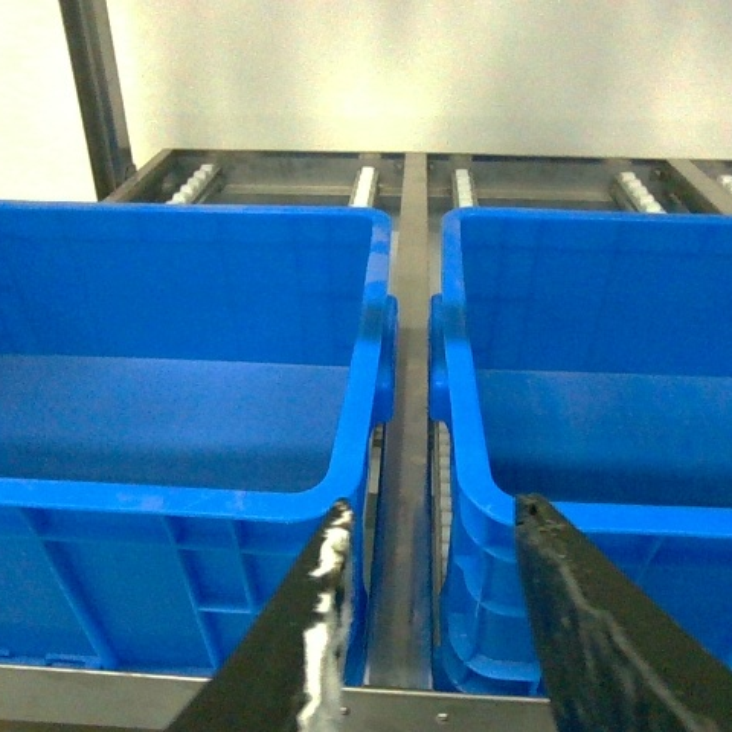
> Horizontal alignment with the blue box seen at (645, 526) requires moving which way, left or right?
right
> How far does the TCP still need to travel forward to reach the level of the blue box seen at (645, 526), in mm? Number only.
103
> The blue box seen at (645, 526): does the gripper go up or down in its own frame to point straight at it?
down
